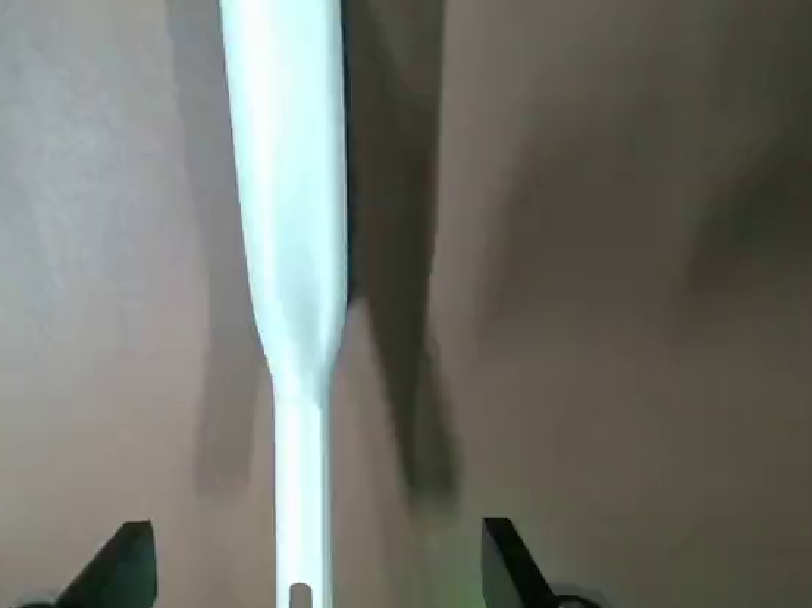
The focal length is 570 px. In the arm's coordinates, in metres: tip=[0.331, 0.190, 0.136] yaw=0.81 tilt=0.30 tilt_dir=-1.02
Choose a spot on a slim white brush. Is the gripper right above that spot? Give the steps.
Slim white brush: pixel (282, 34)
Going straight down, the gripper lands at: (359, 329)
Error right in the picture: about -0.020 m
Error up in the picture: about 0.126 m
Picture right, in the arm's axes = (cos(yaw), sin(yaw)) = (cos(0.81), sin(0.81)) = (0.689, 0.724)
Picture up, in the arm's axes = (-sin(yaw), cos(yaw)) = (-0.724, 0.689)
Move = error right * picture right + error up * picture up = -0.020 * (0.689, 0.724) + 0.126 * (-0.724, 0.689) = (-0.105, 0.072) m
Target = tip + move = (0.331, 0.190) + (-0.105, 0.072) = (0.226, 0.262) m
Length of the move = sqrt((-0.105)^2 + 0.072^2) = 0.127 m
Lined up (within 0.02 m)? 0.127 >= 0.02, so no
